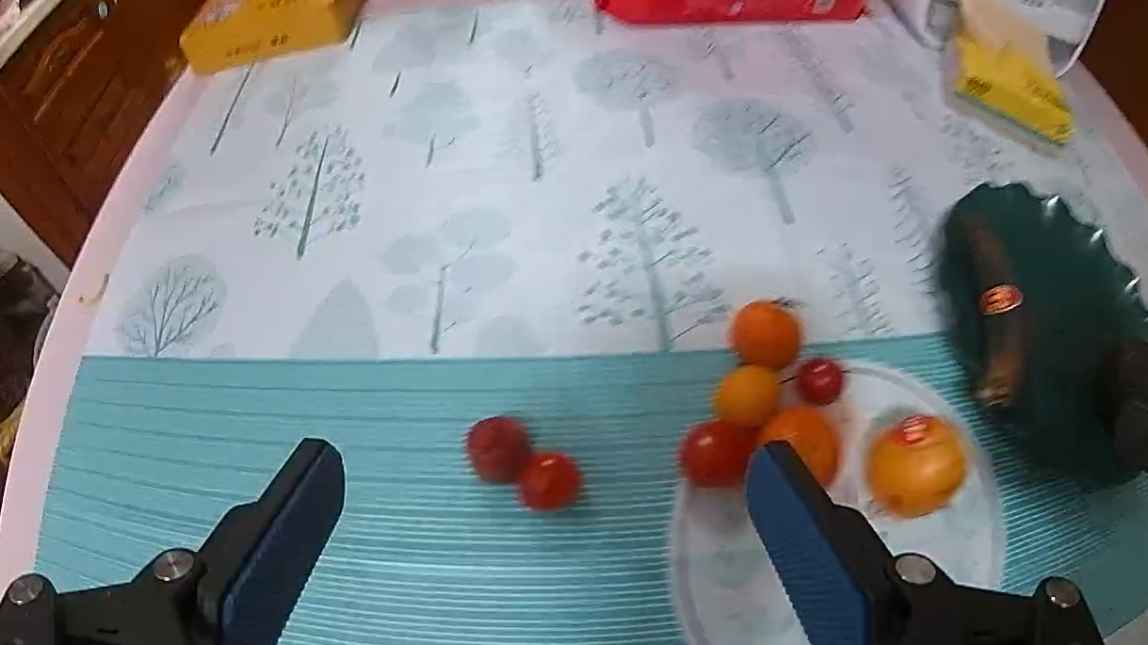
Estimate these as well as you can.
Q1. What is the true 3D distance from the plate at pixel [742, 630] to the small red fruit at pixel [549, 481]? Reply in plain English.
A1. roughly 11.8 centimeters

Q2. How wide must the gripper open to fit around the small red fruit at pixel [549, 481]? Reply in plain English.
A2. Maybe 2.9 centimeters.

